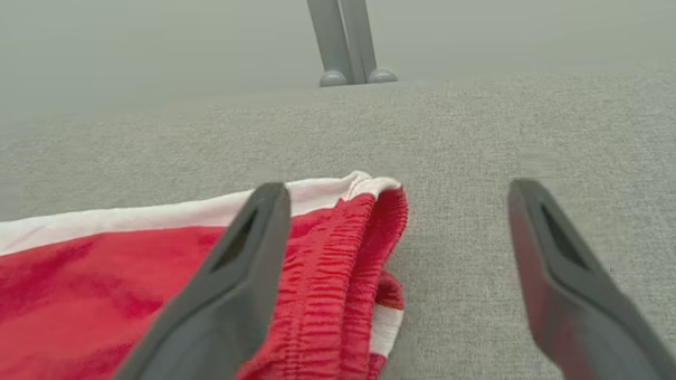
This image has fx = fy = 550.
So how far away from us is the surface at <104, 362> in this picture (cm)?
About 22.6 centimeters.
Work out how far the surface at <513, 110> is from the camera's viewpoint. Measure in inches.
About 13.6 inches.
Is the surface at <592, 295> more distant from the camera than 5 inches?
No.
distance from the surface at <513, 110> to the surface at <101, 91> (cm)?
About 68.0 centimeters.
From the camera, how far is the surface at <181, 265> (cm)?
About 24.8 centimeters.
